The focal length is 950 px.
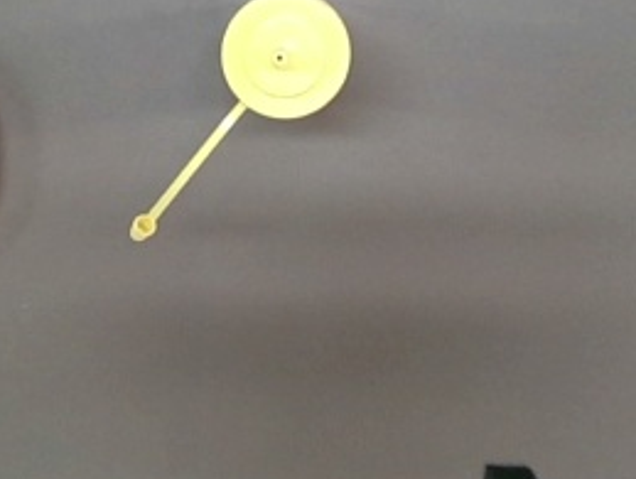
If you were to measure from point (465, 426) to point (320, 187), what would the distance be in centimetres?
19.1

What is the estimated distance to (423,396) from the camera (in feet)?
2.164

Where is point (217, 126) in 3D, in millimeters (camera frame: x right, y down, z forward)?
(-67, -75, 617)

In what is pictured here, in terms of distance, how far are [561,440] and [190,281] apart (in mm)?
273

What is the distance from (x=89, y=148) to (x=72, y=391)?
16.9 cm

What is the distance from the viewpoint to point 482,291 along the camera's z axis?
643 mm

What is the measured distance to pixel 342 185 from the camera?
0.627 metres

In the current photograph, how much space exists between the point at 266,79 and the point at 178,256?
0.221 m

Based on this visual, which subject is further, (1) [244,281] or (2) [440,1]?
(1) [244,281]

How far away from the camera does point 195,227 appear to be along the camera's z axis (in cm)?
63.3

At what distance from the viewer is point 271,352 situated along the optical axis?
0.652 m

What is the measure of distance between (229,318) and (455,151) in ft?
0.614

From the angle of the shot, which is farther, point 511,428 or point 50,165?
point 511,428

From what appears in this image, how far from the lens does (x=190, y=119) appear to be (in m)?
0.617

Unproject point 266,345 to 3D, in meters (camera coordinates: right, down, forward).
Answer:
(-0.036, 0.070, 0.651)

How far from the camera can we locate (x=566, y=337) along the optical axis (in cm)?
65.1

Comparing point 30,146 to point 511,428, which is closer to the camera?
point 30,146

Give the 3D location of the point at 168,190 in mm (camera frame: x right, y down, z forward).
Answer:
(-97, -32, 607)

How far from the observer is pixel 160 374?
656mm

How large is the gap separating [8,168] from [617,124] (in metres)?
0.401

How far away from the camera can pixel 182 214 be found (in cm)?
63.1
